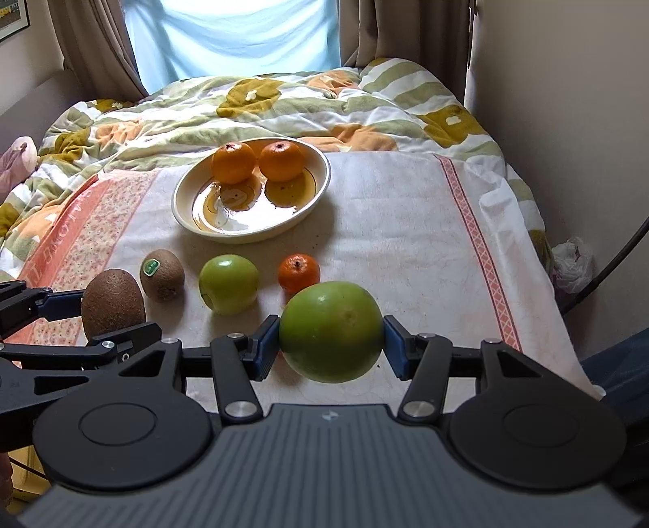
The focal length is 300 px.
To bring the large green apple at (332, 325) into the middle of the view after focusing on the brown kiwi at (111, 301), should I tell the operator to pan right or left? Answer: Right
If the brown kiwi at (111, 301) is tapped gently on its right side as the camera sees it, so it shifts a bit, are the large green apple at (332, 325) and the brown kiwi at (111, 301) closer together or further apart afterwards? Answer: Further apart
